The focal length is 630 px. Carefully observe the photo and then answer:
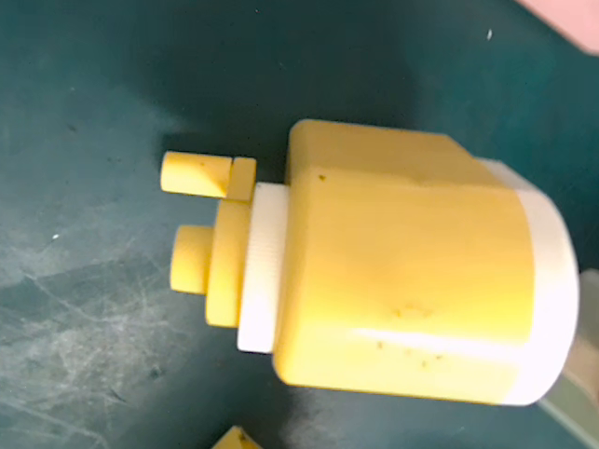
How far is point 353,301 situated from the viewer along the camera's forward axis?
123 millimetres

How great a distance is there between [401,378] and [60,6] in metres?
0.121

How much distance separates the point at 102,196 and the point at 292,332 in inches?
3.25

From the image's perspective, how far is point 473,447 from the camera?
26.6 centimetres

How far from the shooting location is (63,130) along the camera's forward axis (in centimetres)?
17.2

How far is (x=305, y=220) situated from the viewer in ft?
0.412

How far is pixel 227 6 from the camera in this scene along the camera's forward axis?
0.176 m

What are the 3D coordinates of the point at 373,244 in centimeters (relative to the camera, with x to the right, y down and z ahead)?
(1.5, 0.3, 12.4)

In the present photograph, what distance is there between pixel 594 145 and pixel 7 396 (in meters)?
0.220

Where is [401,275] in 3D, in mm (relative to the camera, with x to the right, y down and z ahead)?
(20, 9, 123)

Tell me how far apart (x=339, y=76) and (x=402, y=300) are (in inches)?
3.61

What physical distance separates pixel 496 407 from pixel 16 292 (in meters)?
0.189

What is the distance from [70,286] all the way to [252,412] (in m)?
0.075

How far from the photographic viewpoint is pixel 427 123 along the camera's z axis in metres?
0.211

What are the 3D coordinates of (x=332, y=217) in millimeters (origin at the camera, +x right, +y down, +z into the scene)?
(7, -2, 126)

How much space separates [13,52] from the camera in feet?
0.532

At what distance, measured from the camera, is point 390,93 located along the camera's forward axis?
0.202 m

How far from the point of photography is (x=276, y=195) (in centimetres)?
13.5
